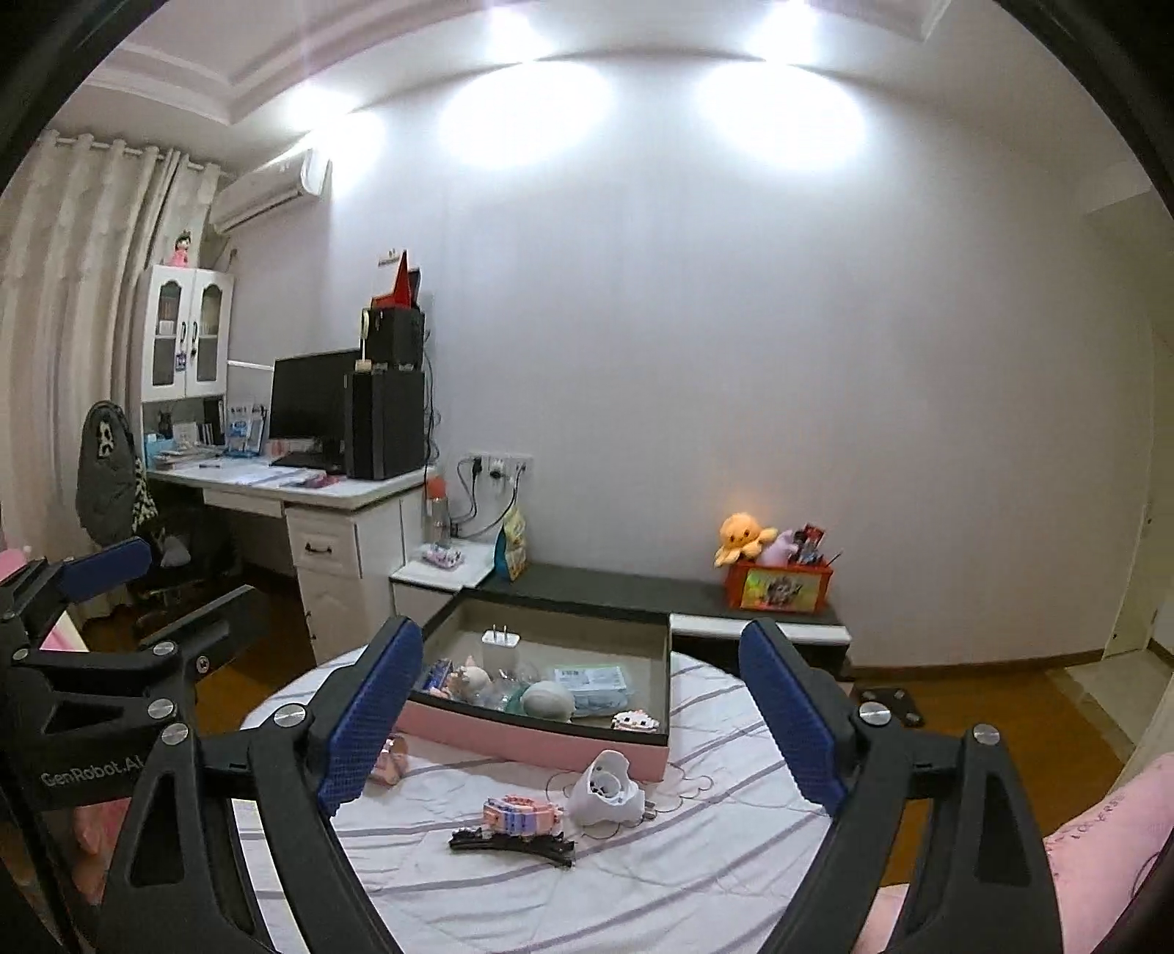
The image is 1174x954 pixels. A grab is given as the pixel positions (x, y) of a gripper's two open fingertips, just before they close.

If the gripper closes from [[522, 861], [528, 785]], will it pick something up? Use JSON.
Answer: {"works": true}

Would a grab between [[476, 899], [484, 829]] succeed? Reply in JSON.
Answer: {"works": false, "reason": "finger_hits_object"}

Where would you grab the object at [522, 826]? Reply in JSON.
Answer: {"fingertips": [[508, 855], [521, 789]]}

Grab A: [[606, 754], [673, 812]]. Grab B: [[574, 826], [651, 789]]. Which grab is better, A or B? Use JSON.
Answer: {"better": "B", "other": "slips"}

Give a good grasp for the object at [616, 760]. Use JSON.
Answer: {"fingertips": [[580, 771], [630, 828]]}

